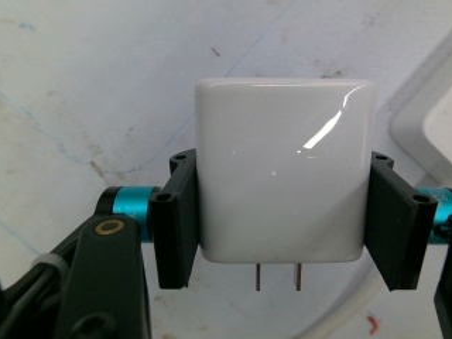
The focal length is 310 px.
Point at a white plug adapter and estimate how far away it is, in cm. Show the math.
Location: (284, 127)
Edge pixels: (285, 79), (285, 262)
Span in the image = 262 - 79 = 183 px
Actual span: about 5.3 cm
Depth = focal length * actual span / span in the image = 310 * 5.3 / 183 = 9.0 cm
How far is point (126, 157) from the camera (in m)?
0.16
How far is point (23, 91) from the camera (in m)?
0.15
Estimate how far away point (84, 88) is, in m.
0.15
